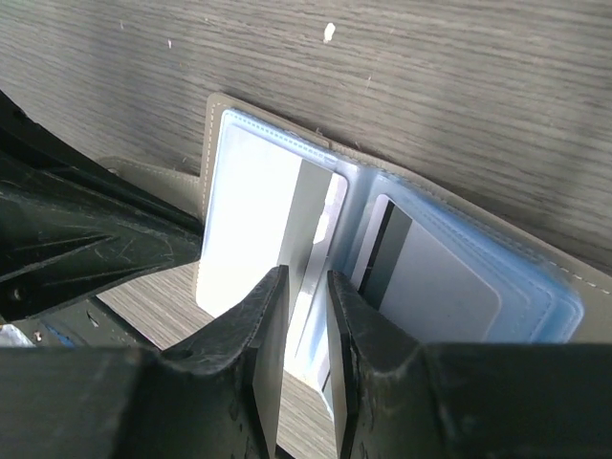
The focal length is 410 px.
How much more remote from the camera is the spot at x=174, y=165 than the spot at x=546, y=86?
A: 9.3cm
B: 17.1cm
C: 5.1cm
A
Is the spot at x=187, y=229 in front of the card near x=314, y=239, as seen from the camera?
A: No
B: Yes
A
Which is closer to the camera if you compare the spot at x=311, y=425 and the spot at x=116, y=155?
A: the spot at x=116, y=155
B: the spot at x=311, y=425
B
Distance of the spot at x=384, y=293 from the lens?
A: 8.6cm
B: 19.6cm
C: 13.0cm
C
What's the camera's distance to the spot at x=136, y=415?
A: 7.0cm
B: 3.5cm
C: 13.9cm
B
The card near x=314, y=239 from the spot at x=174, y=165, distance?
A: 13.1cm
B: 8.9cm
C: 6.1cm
B
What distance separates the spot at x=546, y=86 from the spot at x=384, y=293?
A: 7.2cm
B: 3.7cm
A
